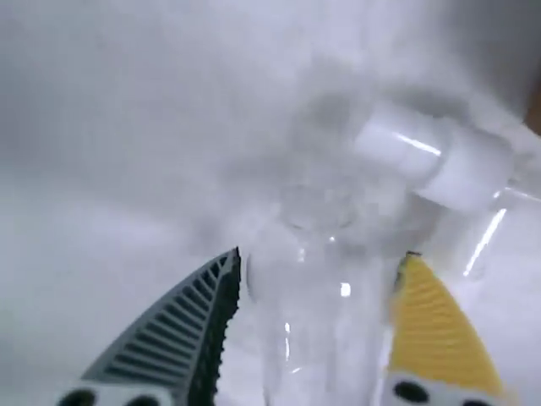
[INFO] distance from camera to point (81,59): 10.8 centimeters
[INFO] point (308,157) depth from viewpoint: 12.3 centimeters
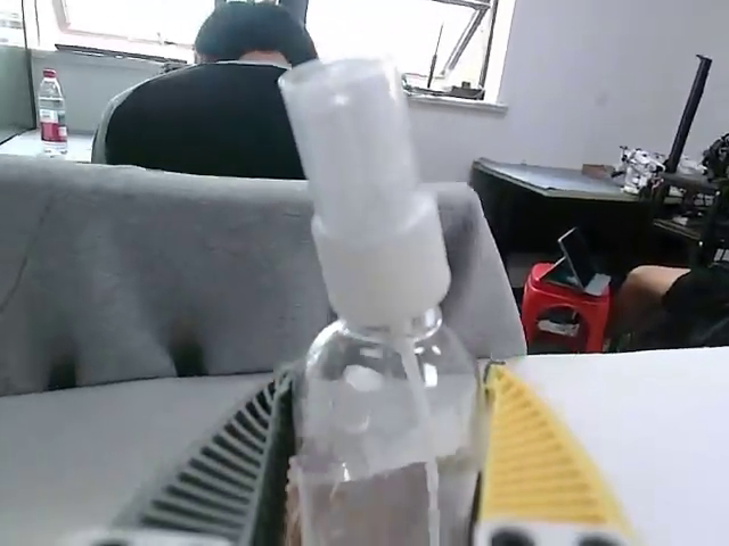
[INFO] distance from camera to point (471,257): 46.5 centimeters
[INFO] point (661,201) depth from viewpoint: 174.8 centimeters
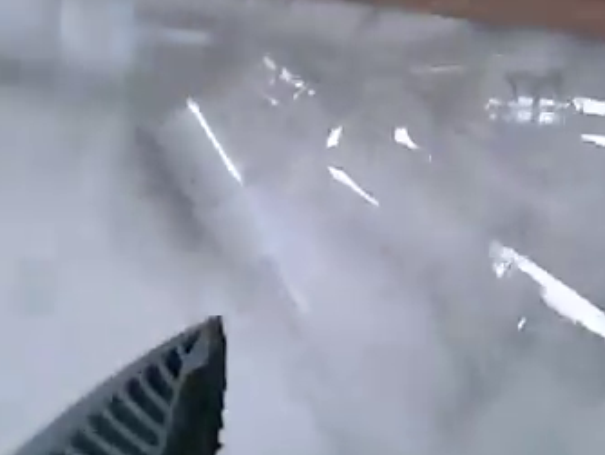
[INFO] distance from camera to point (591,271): 24.1 centimeters
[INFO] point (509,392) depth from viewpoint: 24.0 centimeters
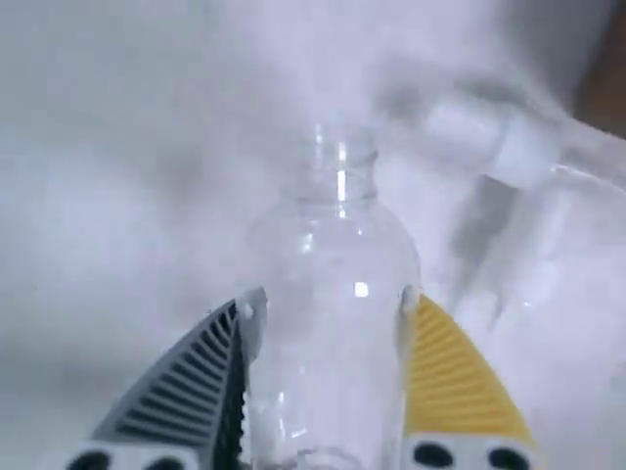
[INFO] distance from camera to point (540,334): 18.9 centimeters
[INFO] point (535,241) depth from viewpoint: 17.3 centimeters
